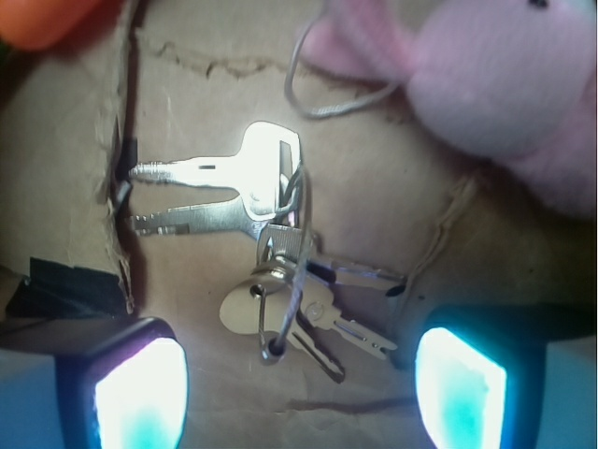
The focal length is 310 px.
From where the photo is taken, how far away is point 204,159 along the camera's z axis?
0.322 feet

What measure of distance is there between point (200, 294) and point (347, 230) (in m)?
0.06

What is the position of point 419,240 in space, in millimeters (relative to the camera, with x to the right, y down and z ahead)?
(41, 4, 92)

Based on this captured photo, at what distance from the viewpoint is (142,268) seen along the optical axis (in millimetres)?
112

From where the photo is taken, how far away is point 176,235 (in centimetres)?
10.7

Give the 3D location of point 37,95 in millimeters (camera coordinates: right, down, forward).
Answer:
(-88, -47, 102)

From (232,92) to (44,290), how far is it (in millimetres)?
109

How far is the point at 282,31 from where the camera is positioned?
0.281ft

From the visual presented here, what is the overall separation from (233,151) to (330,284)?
5.3 centimetres

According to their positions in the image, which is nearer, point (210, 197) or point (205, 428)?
point (210, 197)

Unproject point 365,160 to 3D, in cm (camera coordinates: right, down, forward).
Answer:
(2.4, -2.0, 9.0)

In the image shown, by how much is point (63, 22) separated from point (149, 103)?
3.3 cm

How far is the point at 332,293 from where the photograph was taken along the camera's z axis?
0.325 feet

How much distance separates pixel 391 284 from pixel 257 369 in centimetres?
5.8

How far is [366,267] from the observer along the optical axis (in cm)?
9.7

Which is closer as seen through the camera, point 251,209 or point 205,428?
point 251,209

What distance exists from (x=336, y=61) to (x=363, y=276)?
0.204ft

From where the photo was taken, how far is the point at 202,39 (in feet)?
0.29

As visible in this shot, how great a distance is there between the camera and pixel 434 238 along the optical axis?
91mm

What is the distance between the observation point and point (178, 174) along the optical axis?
101mm

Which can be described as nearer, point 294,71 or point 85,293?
point 294,71
